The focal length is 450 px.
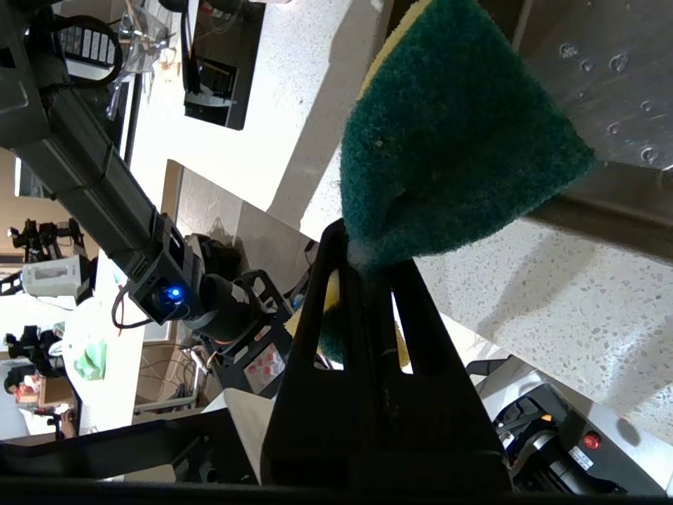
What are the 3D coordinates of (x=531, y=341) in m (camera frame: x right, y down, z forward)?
(0.144, 0.066, 0.334)

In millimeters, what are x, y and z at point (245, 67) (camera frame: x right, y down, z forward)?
(-155, -315, 759)

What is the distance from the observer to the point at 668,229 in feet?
1.41

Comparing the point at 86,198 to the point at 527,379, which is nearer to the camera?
the point at 86,198

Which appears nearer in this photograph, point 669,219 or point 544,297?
point 544,297

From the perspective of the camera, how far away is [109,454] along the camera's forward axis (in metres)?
0.28

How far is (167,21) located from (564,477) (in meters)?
1.35

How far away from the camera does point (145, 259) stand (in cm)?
50.8

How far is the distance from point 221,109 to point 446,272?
59.4cm

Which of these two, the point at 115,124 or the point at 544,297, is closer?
the point at 544,297

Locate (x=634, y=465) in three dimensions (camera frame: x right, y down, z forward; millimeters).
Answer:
(538, 384, 819)

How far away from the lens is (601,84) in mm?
504

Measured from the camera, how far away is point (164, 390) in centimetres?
324.9

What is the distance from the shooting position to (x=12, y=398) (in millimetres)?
4284

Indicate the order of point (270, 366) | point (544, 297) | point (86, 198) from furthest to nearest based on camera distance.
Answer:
point (270, 366)
point (86, 198)
point (544, 297)

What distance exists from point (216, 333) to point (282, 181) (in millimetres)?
238

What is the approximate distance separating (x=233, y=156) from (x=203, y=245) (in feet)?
5.82

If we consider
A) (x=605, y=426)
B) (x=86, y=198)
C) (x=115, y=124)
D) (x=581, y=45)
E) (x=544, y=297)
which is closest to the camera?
(x=544, y=297)

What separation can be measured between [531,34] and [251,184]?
441mm

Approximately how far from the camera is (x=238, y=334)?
25.62 inches

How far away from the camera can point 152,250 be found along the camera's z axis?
50.7 centimetres

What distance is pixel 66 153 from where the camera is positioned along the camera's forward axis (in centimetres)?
38.9

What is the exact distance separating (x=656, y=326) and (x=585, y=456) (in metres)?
0.77
